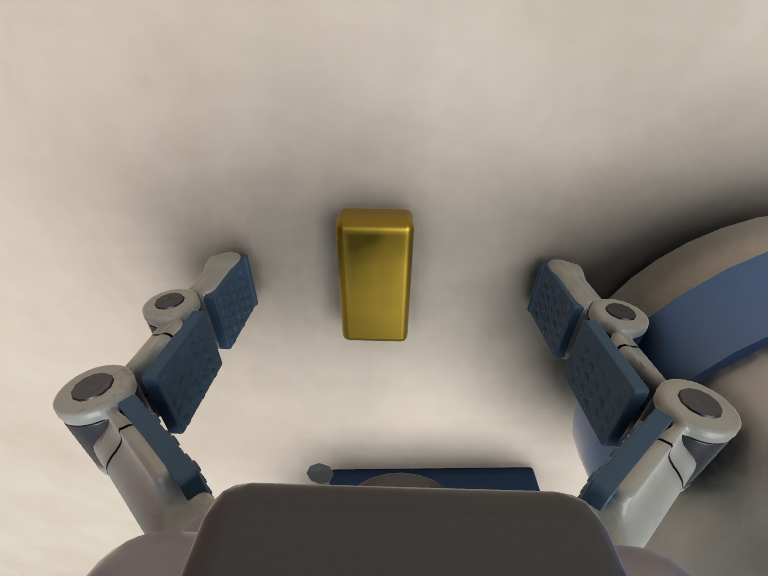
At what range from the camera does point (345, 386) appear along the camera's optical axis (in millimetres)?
180

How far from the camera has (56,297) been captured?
0.154 meters

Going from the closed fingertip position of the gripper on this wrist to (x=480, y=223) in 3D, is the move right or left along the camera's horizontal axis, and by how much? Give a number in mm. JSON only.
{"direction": "right", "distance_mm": 31}

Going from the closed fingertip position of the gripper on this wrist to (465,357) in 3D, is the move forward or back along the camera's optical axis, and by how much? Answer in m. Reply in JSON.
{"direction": "forward", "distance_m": 0.027}

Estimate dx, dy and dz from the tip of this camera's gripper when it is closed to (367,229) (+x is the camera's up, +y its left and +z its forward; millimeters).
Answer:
(16, 9, -23)

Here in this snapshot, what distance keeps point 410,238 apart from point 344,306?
36 millimetres

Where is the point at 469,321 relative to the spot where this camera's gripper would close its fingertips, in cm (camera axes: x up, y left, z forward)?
(-1.7, -3.3, 1.5)

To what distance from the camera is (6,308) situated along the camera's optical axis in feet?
0.518

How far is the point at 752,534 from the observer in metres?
0.073

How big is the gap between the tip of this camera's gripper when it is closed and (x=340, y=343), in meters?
0.043

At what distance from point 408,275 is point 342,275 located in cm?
2.3

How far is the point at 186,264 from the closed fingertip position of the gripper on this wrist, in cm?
8.1

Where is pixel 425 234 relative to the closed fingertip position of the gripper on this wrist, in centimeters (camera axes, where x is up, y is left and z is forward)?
(1.7, -1.2, -0.7)

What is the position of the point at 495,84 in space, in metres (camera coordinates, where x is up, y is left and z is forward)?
(0.059, -0.032, 0.106)

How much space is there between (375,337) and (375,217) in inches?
1.91

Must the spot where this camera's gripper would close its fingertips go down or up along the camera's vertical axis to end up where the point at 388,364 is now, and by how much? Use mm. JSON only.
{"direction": "down", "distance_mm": 39}

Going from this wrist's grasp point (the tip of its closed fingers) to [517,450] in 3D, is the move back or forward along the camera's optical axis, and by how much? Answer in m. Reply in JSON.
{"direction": "forward", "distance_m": 0.067}

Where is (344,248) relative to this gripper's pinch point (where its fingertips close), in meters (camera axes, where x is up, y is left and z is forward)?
(0.010, 0.016, -0.019)

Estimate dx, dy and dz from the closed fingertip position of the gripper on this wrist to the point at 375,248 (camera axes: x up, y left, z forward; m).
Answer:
(0.010, 0.006, -0.019)

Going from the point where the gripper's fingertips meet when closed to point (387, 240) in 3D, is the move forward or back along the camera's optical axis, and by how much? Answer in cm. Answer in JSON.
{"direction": "back", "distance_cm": 2.1}
